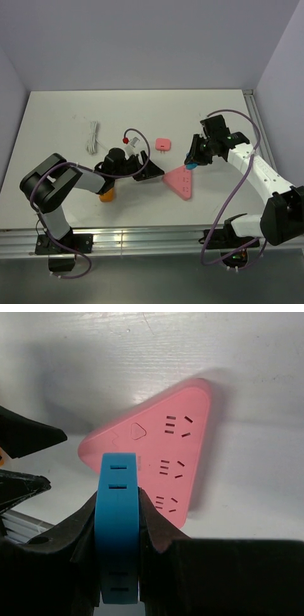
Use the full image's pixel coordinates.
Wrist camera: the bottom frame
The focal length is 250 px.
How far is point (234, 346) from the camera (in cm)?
19.1
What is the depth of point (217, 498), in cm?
25.8
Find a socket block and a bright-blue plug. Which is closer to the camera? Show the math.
Socket block: at (157, 461), depth ≈ 22.7 cm
Bright-blue plug: at (119, 527), depth ≈ 9.1 cm
Compare the depths: 9.1 < 22.7
Answer: bright-blue plug
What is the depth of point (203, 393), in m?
0.188
